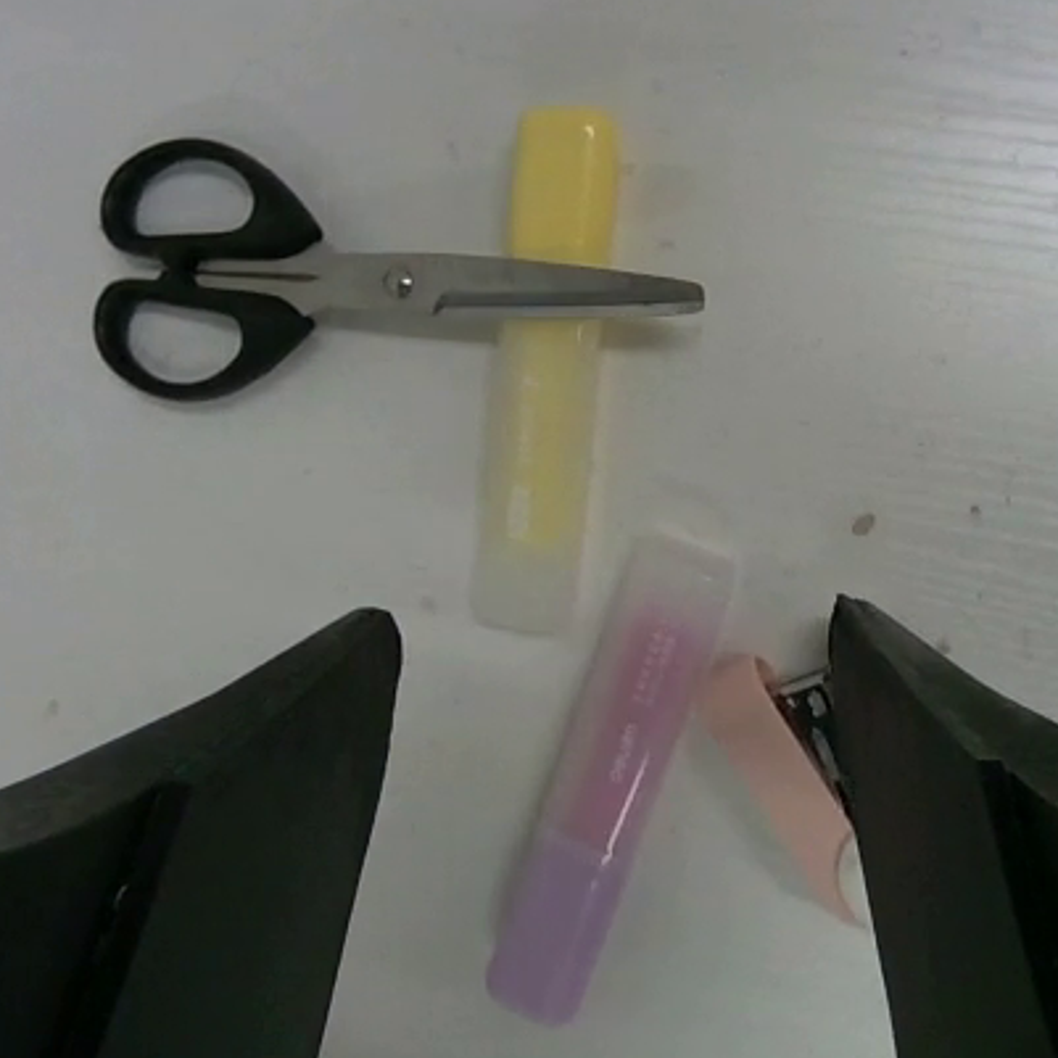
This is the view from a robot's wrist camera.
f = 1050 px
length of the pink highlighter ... 0.12 m.
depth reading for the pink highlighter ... 0.24 m.
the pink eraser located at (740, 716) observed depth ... 0.23 m.
